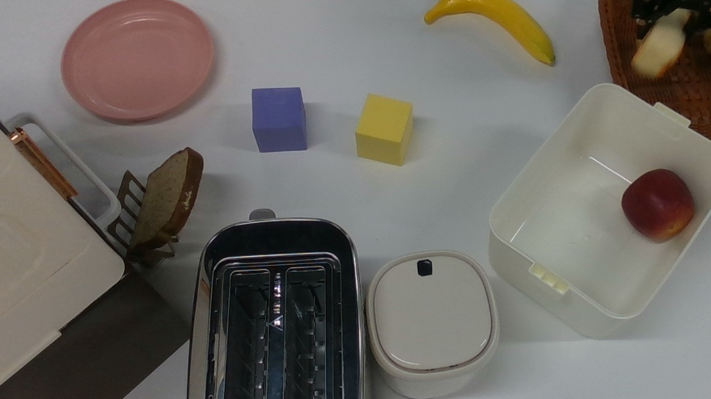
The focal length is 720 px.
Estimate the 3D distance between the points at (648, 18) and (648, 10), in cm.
0.9
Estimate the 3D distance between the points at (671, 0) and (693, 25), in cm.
7.0
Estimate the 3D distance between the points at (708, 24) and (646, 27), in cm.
7.2
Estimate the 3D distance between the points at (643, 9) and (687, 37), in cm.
7.8
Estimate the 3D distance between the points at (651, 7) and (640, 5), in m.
0.031
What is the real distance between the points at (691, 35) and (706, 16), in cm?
5.0
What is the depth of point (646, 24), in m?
0.874
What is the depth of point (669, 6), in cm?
82.7
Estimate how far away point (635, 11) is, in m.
0.851
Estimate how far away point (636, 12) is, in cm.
85.1
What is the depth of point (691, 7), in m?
0.831
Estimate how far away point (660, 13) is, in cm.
84.0
